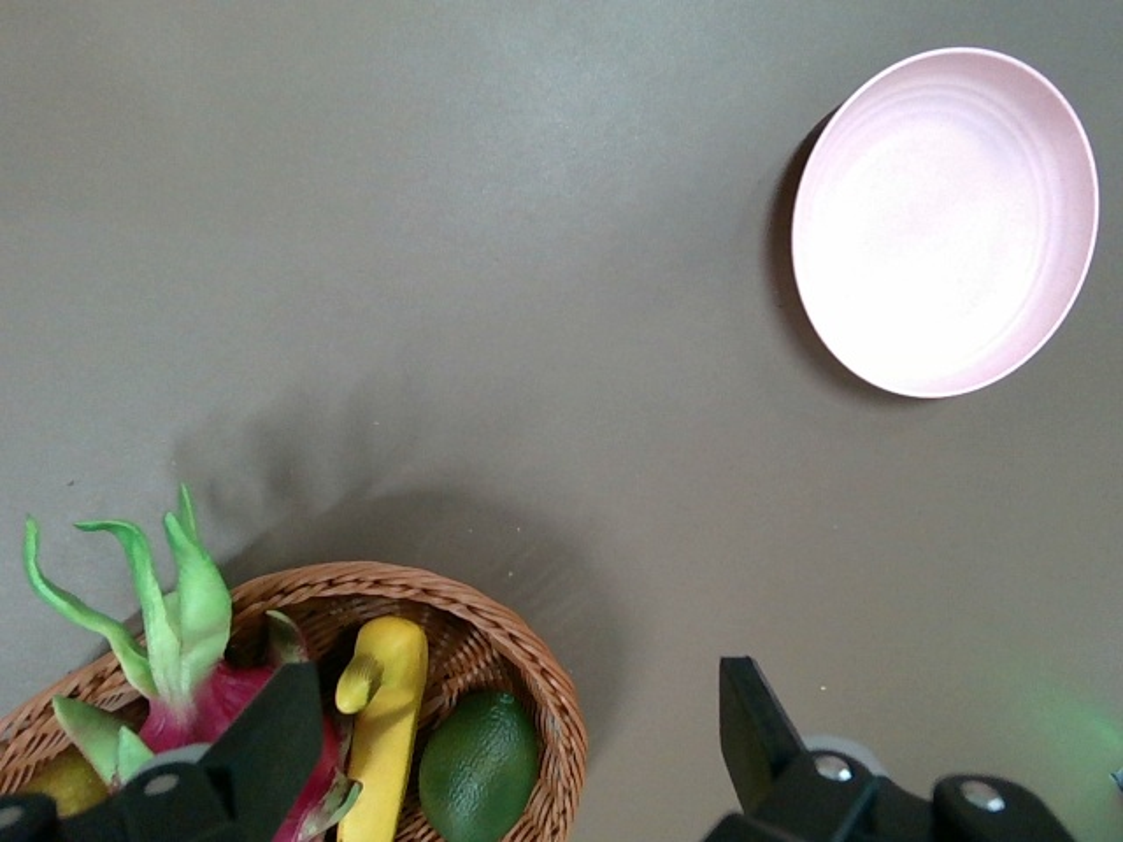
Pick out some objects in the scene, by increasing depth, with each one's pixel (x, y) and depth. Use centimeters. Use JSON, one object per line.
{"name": "red dragon fruit", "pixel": [186, 681], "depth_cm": 29.2}
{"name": "yellow banana", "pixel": [385, 679], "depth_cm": 31.5}
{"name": "yellow fruit", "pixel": [479, 769], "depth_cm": 35.9}
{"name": "brown wicker basket", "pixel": [474, 642], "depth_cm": 40.9}
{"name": "pink plate", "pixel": [946, 213], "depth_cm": 41.3}

